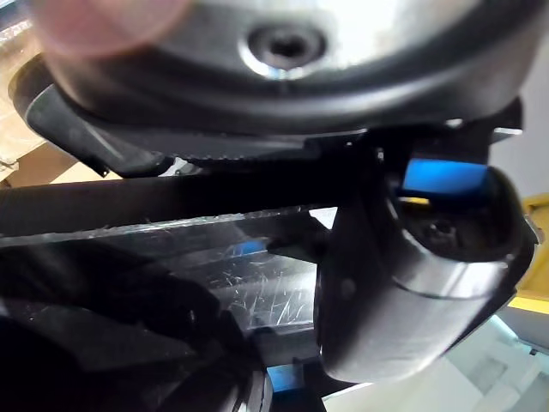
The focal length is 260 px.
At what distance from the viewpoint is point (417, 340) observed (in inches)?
3.12

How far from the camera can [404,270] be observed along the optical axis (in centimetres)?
6.0

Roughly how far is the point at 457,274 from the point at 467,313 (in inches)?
0.76

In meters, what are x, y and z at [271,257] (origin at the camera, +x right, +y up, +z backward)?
(-0.011, -0.029, -0.192)

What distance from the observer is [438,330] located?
73 millimetres

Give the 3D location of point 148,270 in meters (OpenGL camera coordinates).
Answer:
(-0.091, -0.033, -0.169)

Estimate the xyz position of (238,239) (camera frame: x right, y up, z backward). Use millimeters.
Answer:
(-30, -13, -163)

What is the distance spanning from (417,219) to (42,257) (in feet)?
0.612

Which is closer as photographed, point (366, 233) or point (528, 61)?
point (528, 61)

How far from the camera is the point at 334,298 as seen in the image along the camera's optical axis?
0.311ft

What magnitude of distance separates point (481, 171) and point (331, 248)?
54 mm

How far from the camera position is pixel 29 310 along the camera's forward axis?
15.6 cm

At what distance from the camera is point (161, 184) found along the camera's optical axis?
11.1 cm

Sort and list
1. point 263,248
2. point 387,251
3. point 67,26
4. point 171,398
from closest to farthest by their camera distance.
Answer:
point 67,26 < point 387,251 < point 171,398 < point 263,248

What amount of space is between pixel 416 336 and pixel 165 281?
16.1 centimetres

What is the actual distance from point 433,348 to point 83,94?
0.114 m

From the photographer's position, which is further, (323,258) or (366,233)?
(323,258)

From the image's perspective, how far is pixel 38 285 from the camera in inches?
5.86

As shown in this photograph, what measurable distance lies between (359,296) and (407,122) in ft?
0.169

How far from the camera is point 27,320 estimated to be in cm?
15.8

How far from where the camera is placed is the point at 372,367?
0.099 meters

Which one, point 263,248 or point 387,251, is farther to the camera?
point 263,248

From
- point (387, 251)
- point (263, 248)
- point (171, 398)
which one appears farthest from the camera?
point (263, 248)
